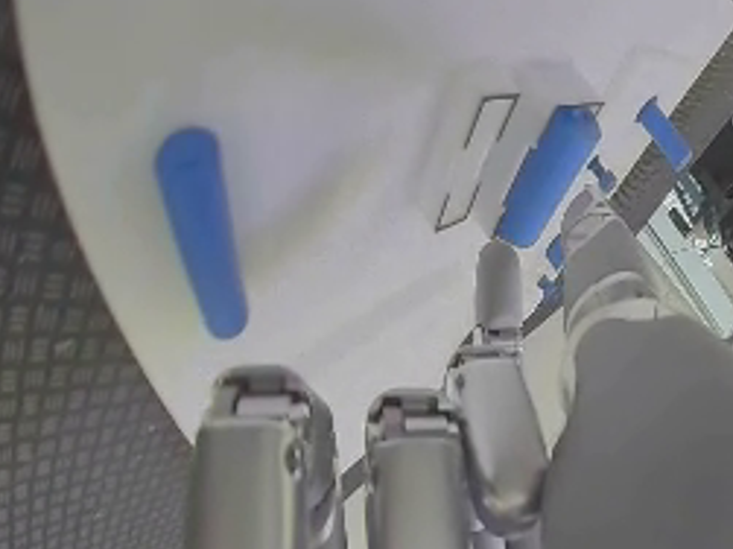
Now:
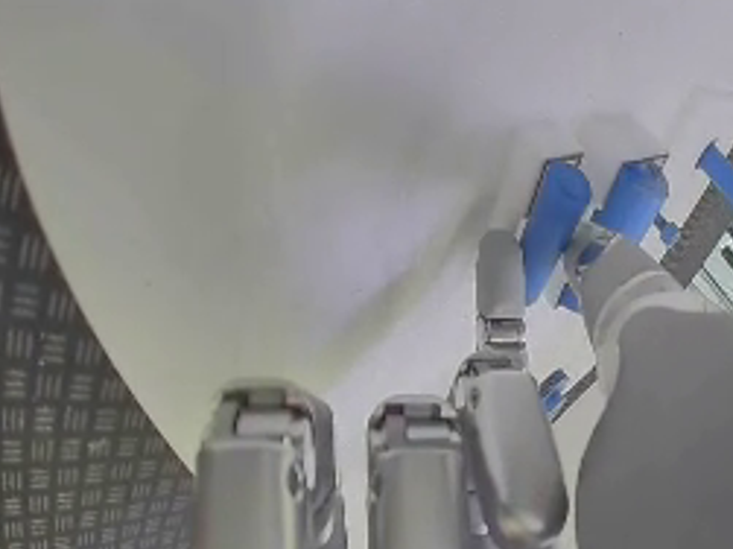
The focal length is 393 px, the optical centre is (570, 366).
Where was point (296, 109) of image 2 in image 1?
[268, 37]
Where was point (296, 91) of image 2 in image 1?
[269, 22]
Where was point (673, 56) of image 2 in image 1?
[613, 15]
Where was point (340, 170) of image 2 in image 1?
[301, 94]
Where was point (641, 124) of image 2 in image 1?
[578, 72]
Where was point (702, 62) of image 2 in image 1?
[643, 23]
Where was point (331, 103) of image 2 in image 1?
[298, 34]
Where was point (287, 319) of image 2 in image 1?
[245, 229]
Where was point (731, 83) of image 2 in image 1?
[674, 45]
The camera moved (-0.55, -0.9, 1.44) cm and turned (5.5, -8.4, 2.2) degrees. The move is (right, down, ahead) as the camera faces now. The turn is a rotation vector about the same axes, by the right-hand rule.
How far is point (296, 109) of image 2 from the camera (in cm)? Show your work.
In image 1: (268, 37)
Lens distortion: too large to triangulate
Depth by eye ≈ 5.7 cm
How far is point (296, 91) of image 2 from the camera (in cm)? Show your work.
In image 1: (269, 22)
Lens distortion: too large to triangulate
Depth by eye ≈ 5.5 cm
